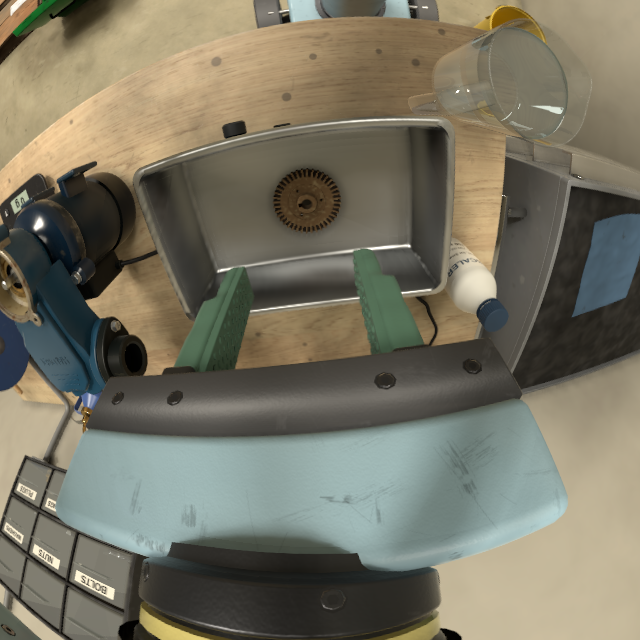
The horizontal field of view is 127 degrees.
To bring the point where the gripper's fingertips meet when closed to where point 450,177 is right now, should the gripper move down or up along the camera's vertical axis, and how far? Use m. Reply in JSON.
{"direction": "up", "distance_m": 0.079}

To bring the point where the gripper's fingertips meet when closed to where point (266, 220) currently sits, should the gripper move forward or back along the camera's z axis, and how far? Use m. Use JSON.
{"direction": "forward", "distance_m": 0.131}

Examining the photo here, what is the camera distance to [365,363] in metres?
0.07

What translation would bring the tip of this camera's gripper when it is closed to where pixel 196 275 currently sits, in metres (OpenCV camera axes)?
(-0.112, -0.020, 0.116)

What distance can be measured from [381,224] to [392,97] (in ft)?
0.53

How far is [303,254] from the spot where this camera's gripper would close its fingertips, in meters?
0.16

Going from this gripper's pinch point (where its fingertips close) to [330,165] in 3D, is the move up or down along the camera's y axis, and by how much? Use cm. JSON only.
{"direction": "up", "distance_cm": 12.2}

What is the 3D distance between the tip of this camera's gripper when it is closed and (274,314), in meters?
0.31

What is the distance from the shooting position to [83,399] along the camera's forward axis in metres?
0.48

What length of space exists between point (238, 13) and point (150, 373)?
1324mm

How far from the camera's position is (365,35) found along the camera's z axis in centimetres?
20.9

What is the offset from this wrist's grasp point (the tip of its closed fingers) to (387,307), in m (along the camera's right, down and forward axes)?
(0.034, 0.020, -0.050)

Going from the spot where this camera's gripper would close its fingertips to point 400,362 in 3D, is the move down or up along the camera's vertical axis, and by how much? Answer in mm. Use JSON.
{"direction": "down", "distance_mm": 34}

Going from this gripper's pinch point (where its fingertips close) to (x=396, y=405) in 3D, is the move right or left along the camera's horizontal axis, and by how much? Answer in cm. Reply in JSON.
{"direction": "right", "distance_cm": 2.5}

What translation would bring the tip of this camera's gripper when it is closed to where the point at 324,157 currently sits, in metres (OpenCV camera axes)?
(0.014, -0.128, 0.092)

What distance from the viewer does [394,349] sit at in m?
0.08

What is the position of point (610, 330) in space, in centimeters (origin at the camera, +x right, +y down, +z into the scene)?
(67.1, 2.4, 42.7)

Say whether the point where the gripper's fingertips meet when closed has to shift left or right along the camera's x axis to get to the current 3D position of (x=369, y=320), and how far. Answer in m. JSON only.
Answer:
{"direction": "right", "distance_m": 0.028}

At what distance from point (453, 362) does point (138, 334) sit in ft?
1.82

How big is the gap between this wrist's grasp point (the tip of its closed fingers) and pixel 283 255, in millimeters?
166
